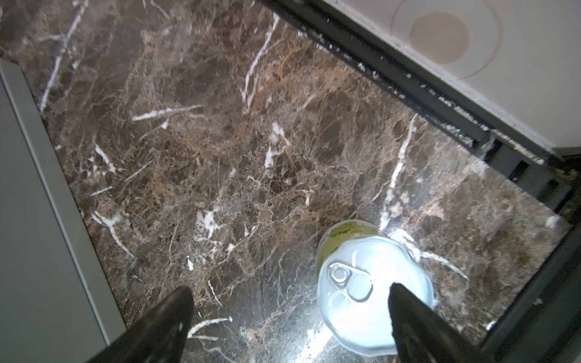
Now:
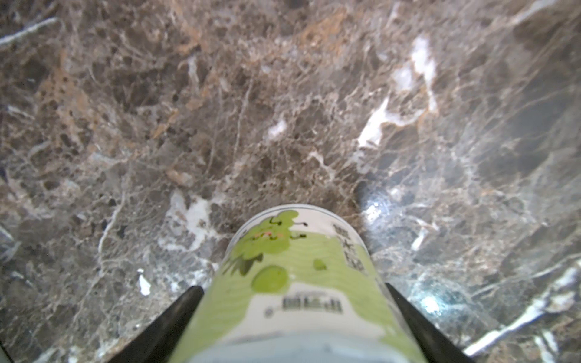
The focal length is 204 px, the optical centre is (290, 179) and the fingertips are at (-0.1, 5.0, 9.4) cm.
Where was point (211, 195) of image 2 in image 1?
[213, 208]
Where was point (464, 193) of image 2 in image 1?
[317, 171]
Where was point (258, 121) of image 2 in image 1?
[224, 171]
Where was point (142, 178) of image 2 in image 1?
[184, 210]
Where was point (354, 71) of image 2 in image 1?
[254, 142]
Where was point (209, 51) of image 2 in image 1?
[202, 153]
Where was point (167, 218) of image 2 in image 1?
[196, 225]
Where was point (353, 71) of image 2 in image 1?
[254, 142]
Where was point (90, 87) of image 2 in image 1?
[163, 180]
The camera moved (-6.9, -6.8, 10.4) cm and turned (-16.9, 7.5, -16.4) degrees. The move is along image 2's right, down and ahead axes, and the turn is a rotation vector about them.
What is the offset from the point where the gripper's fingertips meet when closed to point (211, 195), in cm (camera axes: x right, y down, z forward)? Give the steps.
Match in image 1: (213, 208)
Lens distortion: small
Corrected for the turn = (213, 208) rotated by (16.9, -7.5, 16.4) degrees = (182, 119)
Disparity in y = 119 − 195 = -76 px
Pixels from centre = 119 − 179 = -60 px
Depth = (focal length × move down − pixels from centre × move ahead) / disparity = (204 × (-6.8) − (-60) × 10.4) / (-76) = (-1387.2 − (-624)) / (-76) = -763.2 / (-76) = 10.0 cm
Right of the camera = (x − centre x) × depth / focal length = (211 − 290) × 10.0 / 204 = -3.9 cm
Down from the camera = (y − centre y) × depth / focal length = (195 − 179) × 10.0 / 204 = 0.8 cm
From the fingertips = (right, down, depth) − fingertips = (-3.9, 0.8, 10.0) − (-0.1, 5.0, 9.4) = (-3.8, -4.2, 0.6) cm
Would closing now pinch that exact spot? no
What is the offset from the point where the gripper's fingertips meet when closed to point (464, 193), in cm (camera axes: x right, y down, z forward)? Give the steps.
Match in image 1: (317, 171)
Lens distortion: small
Corrected for the turn = (317, 171) rotated by (16.9, -7.5, 16.4) degrees = (301, 114)
Disparity in x = 301 − 464 = -163 px
Pixels from centre = 301 − 290 = 11 px
Depth = (focal length × move right − pixels from centre × move ahead) / disparity = (204 × (-6.9) − 11 × 10.4) / (-163) = (-1407.6 − 114.4) / (-163) = -1522 / (-163) = 9.3 cm
Right of the camera = (x − centre x) × depth / focal length = (464 − 290) × 9.3 / 204 = 7.9 cm
Down from the camera = (y − centre y) × depth / focal length = (193 − 179) × 9.3 / 204 = 0.6 cm
From the fingertips = (right, down, depth) − fingertips = (7.9, 0.6, 9.3) − (-0.1, 5.0, 9.4) = (8.0, -4.4, -0.1) cm
Would closing now pinch that exact spot? no
